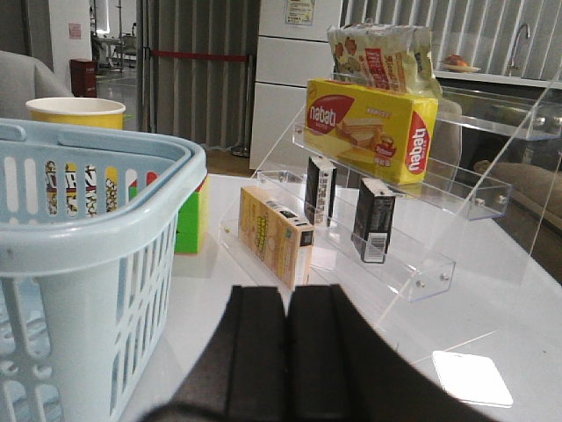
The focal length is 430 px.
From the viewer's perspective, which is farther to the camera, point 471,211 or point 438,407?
point 471,211

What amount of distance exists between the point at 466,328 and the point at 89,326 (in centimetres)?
39.9

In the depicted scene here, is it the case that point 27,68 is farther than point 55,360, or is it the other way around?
point 27,68

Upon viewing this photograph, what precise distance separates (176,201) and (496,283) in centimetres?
48.4

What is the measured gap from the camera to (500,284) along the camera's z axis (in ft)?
1.92

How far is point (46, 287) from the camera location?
220mm

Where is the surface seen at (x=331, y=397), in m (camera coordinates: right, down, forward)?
(0.009, 0.034, 0.076)

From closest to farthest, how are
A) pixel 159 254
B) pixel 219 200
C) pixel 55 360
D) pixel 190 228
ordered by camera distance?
pixel 55 360, pixel 159 254, pixel 190 228, pixel 219 200

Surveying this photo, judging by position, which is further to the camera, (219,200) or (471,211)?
(219,200)

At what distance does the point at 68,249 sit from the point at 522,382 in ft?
1.35

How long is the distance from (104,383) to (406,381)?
255 mm

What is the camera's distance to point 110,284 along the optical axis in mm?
242

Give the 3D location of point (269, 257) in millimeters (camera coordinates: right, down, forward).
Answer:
(-11, 70, 539)

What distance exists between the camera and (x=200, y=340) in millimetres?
423

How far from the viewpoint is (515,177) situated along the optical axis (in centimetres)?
40.4

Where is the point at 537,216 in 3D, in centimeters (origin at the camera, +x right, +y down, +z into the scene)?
(26.3, 1.6, 44.2)

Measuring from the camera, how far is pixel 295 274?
1.615 feet

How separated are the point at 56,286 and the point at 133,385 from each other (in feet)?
0.51

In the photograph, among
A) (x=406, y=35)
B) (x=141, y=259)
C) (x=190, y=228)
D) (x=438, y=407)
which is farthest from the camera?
(x=190, y=228)

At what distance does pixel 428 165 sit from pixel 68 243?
38.3 centimetres

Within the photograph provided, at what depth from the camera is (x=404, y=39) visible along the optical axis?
48.1 centimetres

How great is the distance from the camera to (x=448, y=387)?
1.289ft

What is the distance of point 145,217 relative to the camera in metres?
0.23
